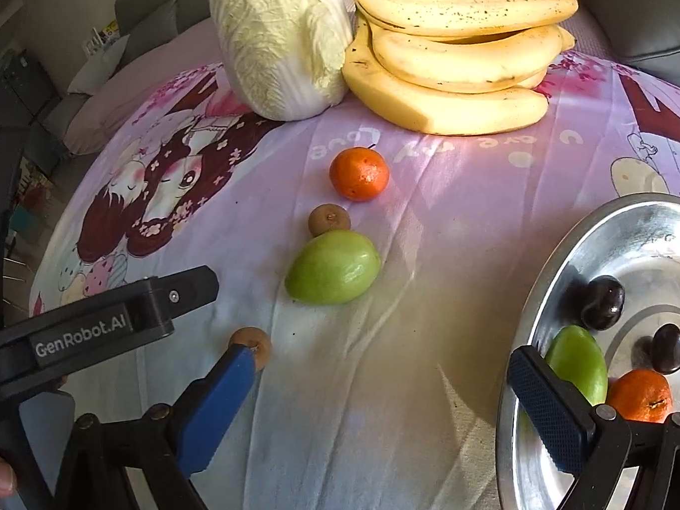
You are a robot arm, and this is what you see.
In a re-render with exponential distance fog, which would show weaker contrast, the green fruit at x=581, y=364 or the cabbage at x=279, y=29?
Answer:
the cabbage
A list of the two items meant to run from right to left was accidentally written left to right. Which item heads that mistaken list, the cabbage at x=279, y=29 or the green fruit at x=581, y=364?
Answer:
the cabbage
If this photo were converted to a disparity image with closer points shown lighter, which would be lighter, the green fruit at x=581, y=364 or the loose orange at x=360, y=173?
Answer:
the green fruit
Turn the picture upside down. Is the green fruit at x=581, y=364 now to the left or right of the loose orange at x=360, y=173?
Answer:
left
